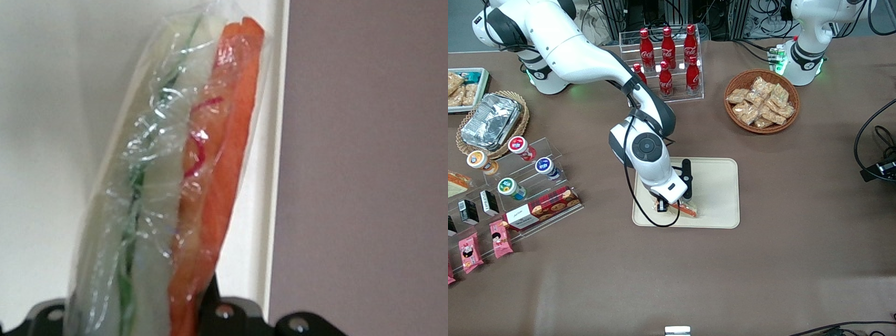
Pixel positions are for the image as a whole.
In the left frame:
claw alignment to the sandwich @ (169, 196) (inches; count right and up as positive): (0.3, 1.5)
